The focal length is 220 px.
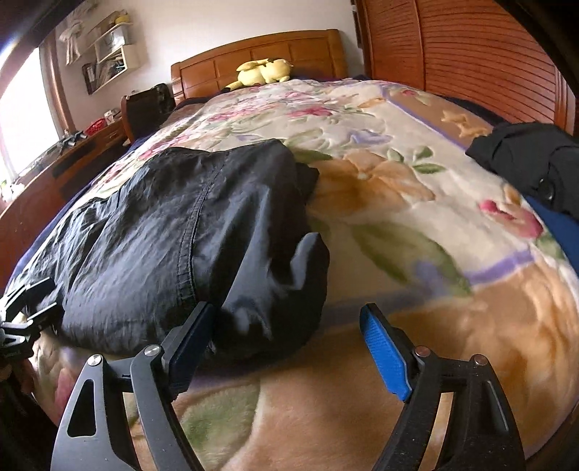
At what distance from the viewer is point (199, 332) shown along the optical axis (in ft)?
0.306

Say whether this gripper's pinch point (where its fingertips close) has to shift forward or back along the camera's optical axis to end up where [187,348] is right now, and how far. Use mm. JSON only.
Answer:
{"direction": "back", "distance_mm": 50}

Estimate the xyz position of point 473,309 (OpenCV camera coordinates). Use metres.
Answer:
(0.149, 0.048, 0.136)

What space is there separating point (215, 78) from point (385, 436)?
6.920 ft

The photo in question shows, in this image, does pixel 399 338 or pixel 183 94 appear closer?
pixel 399 338

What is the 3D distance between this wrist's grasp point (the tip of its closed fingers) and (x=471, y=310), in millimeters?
147

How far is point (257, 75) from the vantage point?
4.166 feet

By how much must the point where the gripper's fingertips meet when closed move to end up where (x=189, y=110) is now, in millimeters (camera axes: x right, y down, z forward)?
(-690, -1012, 1165)

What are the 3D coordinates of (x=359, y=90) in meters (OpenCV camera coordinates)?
(0.268, -0.597, 0.682)

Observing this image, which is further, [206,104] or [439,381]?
[206,104]

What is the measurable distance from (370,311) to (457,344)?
0.299 feet

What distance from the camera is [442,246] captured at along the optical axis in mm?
187

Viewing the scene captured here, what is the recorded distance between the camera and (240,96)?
1.251 meters

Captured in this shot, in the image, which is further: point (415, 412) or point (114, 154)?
point (114, 154)

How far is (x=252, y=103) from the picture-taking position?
3.393 ft

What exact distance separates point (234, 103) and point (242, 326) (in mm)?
1446

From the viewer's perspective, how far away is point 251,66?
1237 mm

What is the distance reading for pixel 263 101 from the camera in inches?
40.34

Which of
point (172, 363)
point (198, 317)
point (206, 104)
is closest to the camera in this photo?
point (172, 363)

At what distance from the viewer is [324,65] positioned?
138.4cm

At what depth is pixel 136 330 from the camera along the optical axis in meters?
0.123

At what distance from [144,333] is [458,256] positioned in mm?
266

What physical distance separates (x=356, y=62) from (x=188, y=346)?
7.144 feet

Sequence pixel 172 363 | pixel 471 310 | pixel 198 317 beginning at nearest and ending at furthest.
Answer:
1. pixel 172 363
2. pixel 198 317
3. pixel 471 310

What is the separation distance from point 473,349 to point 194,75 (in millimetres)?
2190

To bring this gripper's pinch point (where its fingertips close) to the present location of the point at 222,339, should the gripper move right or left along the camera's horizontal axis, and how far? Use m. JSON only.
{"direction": "left", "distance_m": 0.034}

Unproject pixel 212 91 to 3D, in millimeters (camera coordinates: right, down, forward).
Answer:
(-621, -1290, 1489)
